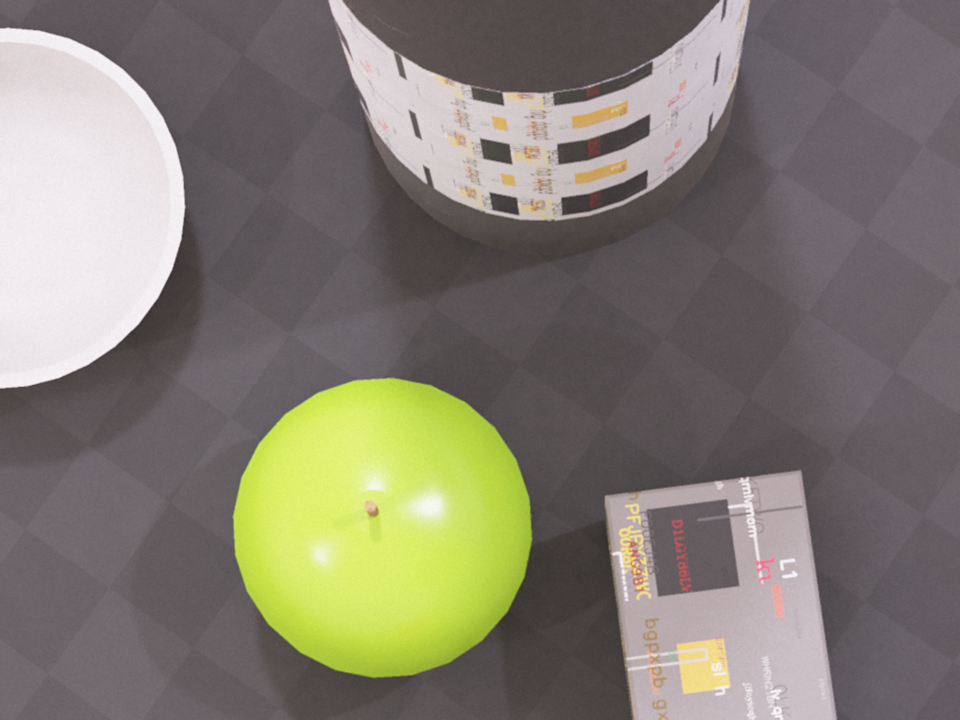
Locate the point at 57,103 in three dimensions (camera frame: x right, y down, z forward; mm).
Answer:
(-98, -59, 765)

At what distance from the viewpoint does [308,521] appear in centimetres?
69.9

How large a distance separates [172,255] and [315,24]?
0.073 metres

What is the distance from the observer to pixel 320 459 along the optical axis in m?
0.703

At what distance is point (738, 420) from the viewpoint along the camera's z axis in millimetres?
758

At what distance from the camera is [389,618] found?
27.57 inches

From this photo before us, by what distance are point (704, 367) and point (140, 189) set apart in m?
0.136

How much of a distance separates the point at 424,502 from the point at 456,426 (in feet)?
0.069

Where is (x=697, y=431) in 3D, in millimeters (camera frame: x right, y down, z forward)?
(50, 16, 758)

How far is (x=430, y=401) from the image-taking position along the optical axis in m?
0.714

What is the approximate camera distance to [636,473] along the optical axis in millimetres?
757

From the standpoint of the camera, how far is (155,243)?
0.753 metres

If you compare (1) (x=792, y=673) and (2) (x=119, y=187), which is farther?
(2) (x=119, y=187)

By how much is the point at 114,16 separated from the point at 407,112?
13.9 cm

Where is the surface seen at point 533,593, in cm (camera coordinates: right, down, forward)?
(1.2, 5.3, 75.3)

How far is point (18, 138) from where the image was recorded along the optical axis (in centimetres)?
77.1

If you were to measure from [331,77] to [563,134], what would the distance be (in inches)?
5.49

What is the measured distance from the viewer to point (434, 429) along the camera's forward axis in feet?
2.317

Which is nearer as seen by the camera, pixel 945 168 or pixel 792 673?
pixel 792 673
